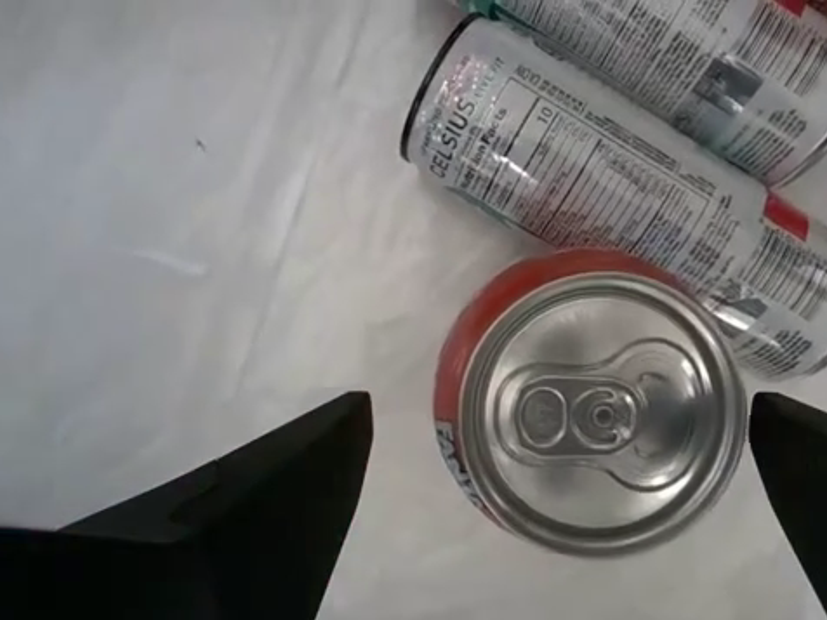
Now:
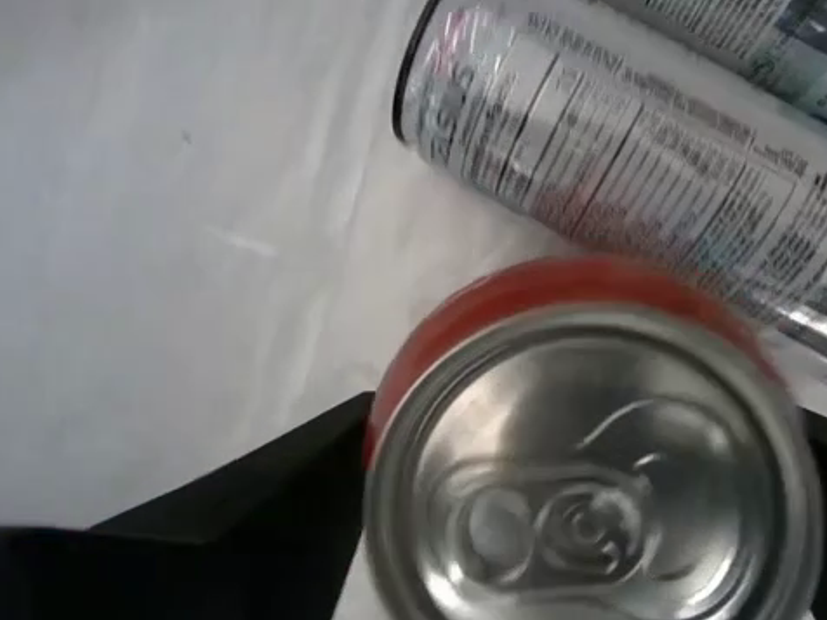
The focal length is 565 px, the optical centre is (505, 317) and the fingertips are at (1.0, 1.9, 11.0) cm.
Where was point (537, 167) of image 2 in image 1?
[518, 181]
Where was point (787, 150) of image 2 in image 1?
[702, 178]
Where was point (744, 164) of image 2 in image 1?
[672, 185]
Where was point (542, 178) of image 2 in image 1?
[521, 190]
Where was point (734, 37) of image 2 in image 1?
[663, 96]
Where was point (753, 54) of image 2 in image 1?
[676, 110]
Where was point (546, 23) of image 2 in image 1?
[530, 73]
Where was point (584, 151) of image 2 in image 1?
[555, 171]
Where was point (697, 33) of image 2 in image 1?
[637, 91]
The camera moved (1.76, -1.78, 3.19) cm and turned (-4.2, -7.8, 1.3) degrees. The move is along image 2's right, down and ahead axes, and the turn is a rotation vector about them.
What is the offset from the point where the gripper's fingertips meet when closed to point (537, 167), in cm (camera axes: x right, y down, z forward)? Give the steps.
In image 1: (518, 181)
Lens distortion: small
Corrected for the turn = (518, 181) rotated by (4.2, 7.8, -1.3) degrees = (593, 133)
Parallax in x = 593 − 537 = 56 px
Pixels from centre = 593 − 505 = 88 px
Depth = (focal length × move right − pixels from centre × move ahead) / parallax = (565 × 1.76 − 88 × 3.19) / 56 = (994.4 − 280.72) / 56 = 713.68 / 56 = 12.7 cm
Right of the camera = (x − centre x) × depth / focal length = (537 − 505) × 12.7 / 565 = 0.7 cm
Down from the camera = (y − centre y) × depth / focal length = (167 − 317) × 12.7 / 565 = -3.4 cm
From the fingertips = (right, down, depth) − fingertips = (0.7, -3.4, 12.7) − (1.0, 1.9, 11.0) = (-0.3, -5.3, 1.7) cm
Would the fingertips close on that exact spot? no
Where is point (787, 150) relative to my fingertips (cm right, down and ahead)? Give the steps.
In image 1: (702, 178)
Lens distortion: small
Corrected for the turn = (702, 178) rotated by (4.2, 7.8, -1.3) degrees = (795, 117)
Parallax in y = 117 − 150 = -33 px
Pixels from centre = 117 − 317 = -200 px
Depth = (focal length × move down − pixels from centre × move ahead) / parallax = (565 × (-1.78) − (-200) × 3.19) / (-33) = (-1005.7 − (-638)) / (-33) = -367.7 / (-33) = 11.1 cm
Right of the camera = (x − centre x) × depth / focal length = (787 − 505) × 11.1 / 565 = 5.5 cm
Down from the camera = (y − centre y) × depth / focal length = (150 − 317) × 11.1 / 565 = -3.3 cm
From the fingertips = (right, down, depth) − fingertips = (5.5, -3.3, 11.1) − (1.0, 1.9, 11.0) = (4.5, -5.2, 0.1) cm
Would the fingertips close on that exact spot? no
